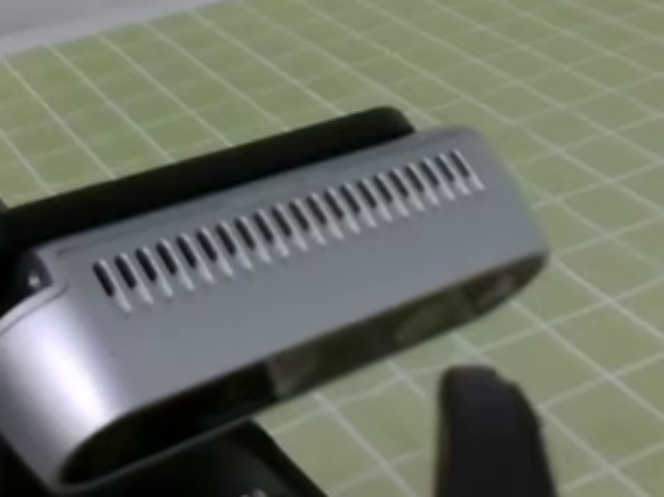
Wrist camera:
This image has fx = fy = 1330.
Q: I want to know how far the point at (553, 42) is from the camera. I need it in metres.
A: about 0.918 m
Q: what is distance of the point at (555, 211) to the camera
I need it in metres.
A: about 0.720 m
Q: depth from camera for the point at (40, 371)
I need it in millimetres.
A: about 187 mm
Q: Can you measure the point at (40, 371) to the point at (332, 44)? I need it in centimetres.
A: about 76.0 cm
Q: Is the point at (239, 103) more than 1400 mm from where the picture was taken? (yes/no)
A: no
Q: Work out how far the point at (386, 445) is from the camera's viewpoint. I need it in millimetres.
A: about 557 mm
